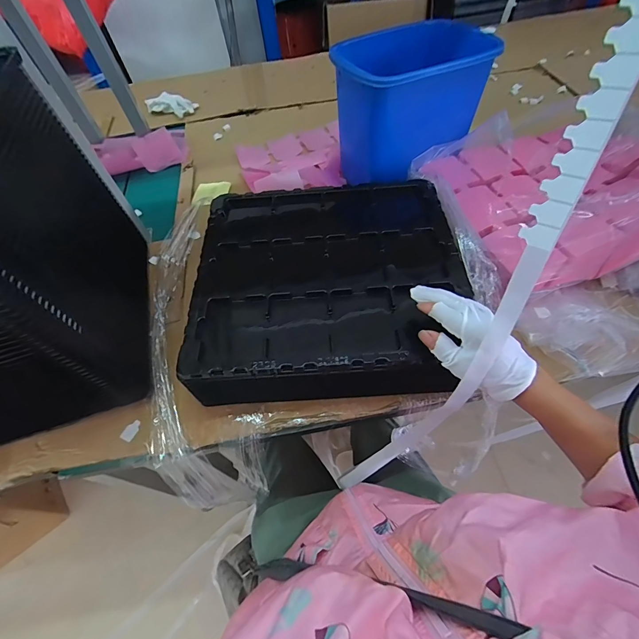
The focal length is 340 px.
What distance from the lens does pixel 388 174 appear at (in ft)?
2.052

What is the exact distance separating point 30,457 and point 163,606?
0.825 metres

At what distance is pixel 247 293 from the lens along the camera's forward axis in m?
0.472

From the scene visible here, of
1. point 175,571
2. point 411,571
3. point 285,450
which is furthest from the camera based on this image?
point 175,571

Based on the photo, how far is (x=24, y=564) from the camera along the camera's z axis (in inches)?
40.19

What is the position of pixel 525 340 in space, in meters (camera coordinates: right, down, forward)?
(0.302, 0.031, 0.503)

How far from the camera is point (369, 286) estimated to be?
0.466m

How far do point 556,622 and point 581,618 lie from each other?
0.040 ft

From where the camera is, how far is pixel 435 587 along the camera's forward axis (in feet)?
0.798

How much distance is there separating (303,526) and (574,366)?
0.456 m

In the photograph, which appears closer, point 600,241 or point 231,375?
point 231,375

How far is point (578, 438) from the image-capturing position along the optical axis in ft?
1.099

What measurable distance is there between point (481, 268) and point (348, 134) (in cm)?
35.6

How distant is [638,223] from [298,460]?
661 millimetres

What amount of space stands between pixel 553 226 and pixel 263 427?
1.271ft

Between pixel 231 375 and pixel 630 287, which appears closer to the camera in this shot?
pixel 231 375

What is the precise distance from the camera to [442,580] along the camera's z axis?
241 millimetres

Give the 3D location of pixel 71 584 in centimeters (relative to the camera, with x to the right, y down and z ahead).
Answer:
(-73.8, 78.8, 102.2)

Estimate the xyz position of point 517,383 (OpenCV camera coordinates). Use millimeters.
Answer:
(193, 62, 336)

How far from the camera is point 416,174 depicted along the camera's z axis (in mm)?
625

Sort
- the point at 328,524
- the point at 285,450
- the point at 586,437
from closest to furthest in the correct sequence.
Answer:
1. the point at 586,437
2. the point at 328,524
3. the point at 285,450

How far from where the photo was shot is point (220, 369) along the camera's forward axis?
0.403m

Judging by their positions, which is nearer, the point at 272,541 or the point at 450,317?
the point at 450,317
